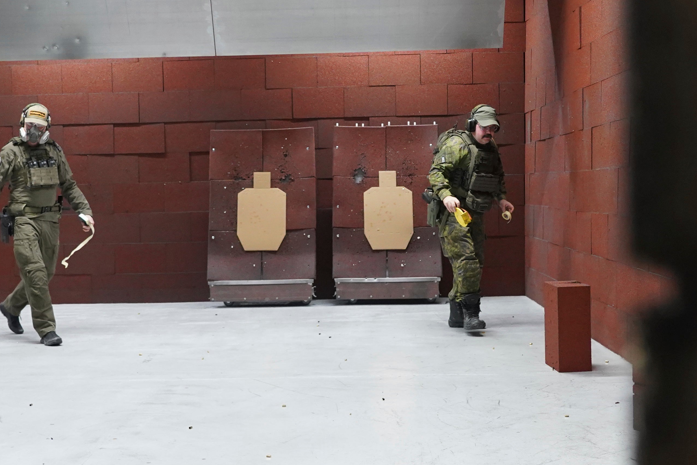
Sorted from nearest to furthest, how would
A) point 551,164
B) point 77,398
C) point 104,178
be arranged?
point 77,398
point 551,164
point 104,178

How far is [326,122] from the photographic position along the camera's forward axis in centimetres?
834

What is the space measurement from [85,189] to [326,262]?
2.41 m

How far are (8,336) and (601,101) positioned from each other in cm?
452

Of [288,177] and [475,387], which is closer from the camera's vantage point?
[475,387]

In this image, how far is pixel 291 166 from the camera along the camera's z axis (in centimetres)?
817

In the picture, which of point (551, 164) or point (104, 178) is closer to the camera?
point (551, 164)

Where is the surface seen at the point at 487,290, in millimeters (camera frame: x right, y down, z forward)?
(1326, 554, 8396)

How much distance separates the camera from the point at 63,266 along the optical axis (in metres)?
8.25

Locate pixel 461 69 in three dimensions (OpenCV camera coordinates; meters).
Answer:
(1.06, -1.54, 8.26)

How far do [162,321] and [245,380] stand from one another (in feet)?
8.34

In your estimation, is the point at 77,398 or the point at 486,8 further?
the point at 486,8

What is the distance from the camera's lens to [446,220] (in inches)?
258

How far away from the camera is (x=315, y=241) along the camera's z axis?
8226mm

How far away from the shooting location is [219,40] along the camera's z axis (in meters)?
7.31

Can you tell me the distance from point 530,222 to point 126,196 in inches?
150

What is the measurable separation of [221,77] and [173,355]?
11.4 ft

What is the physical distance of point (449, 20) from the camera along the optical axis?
741 cm

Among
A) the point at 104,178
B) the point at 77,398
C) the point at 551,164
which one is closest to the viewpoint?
the point at 77,398

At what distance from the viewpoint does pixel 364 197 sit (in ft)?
26.5

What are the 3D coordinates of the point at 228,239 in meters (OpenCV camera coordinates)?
(-1.12, 0.06, 8.10)

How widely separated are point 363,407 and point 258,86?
15.7 feet

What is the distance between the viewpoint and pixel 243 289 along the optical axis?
8029 mm
